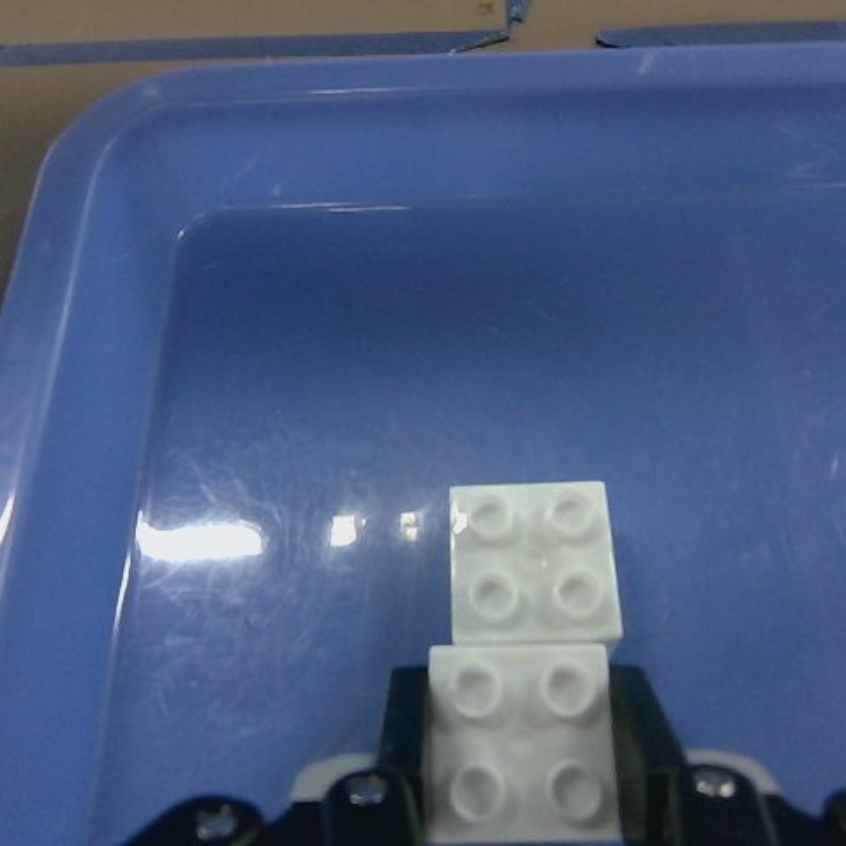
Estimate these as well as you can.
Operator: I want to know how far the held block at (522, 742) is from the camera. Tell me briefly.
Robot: Roughly 14.1 cm.
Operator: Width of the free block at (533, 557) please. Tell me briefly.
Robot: I'd estimate 3.2 cm.
